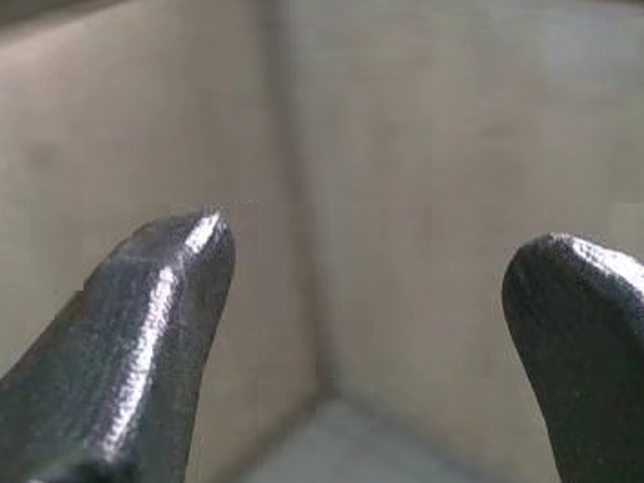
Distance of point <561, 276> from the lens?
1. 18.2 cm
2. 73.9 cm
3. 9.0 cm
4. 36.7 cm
3. 9.0 cm
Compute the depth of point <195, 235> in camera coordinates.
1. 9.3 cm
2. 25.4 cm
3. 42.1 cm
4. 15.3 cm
1. 9.3 cm
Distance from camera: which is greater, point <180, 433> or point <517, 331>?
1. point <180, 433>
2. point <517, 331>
2. point <517, 331>
